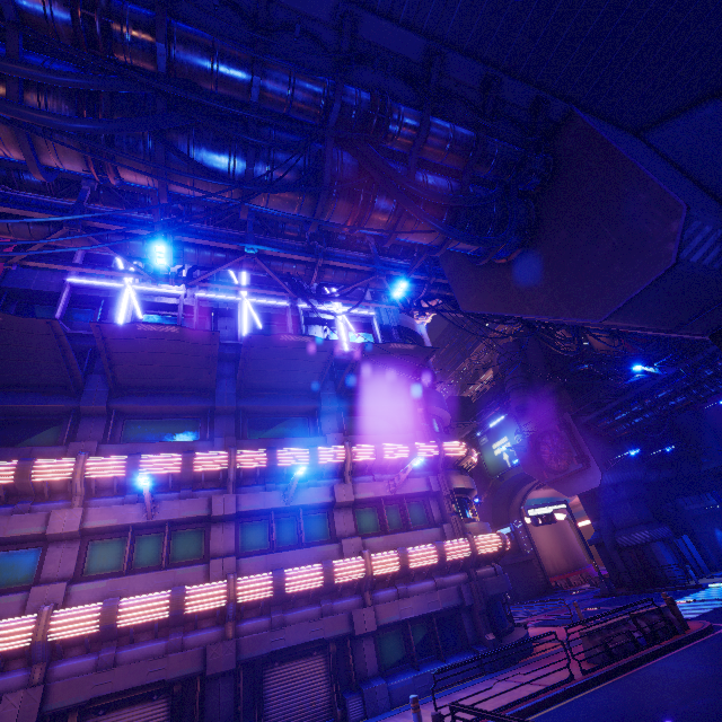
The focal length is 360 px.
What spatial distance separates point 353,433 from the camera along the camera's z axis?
744 inches

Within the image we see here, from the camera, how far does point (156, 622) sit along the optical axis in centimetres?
1137

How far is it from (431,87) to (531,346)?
4093cm

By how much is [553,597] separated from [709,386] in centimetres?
2619

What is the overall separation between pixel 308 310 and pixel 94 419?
11.6m

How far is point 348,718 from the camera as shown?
39.0 ft

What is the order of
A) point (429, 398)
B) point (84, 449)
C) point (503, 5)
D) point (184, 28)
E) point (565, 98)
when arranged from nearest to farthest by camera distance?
1. point (184, 28)
2. point (503, 5)
3. point (565, 98)
4. point (84, 449)
5. point (429, 398)

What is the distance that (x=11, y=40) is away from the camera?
5.39 metres

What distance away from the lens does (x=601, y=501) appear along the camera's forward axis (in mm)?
31109

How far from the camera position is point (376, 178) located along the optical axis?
754 centimetres

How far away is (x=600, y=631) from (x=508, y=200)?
14982 mm

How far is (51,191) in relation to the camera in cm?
1235

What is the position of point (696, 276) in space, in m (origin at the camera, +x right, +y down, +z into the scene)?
(6.90, -1.73, 7.42)

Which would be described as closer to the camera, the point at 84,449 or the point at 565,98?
the point at 565,98

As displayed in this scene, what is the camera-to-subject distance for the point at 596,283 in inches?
323

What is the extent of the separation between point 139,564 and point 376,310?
1785 cm

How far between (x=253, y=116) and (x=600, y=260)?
25.5 feet

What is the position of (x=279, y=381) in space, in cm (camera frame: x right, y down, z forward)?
(-393, 100, 1734)

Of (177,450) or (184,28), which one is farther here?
(177,450)

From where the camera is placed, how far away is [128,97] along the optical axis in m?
6.17

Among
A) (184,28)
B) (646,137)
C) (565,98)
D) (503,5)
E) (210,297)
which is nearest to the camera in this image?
(184,28)

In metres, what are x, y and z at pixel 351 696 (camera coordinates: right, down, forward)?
(-0.32, 11.35, 12.21)

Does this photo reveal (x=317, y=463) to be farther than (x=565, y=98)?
Yes
